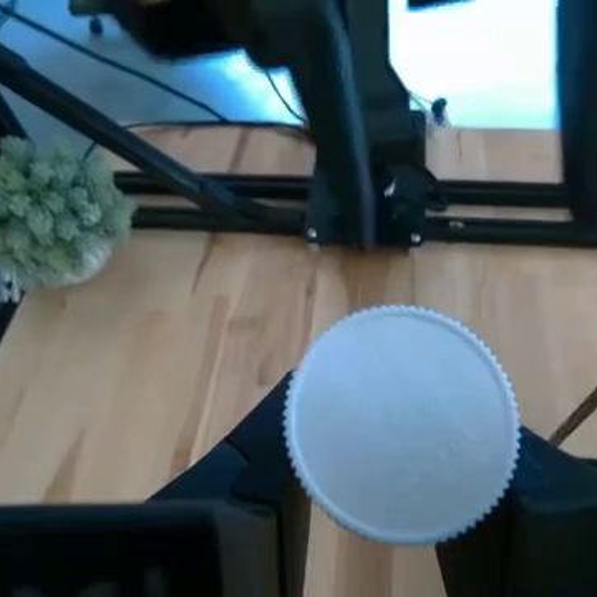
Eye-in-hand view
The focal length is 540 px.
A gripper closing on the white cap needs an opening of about 1 inch.
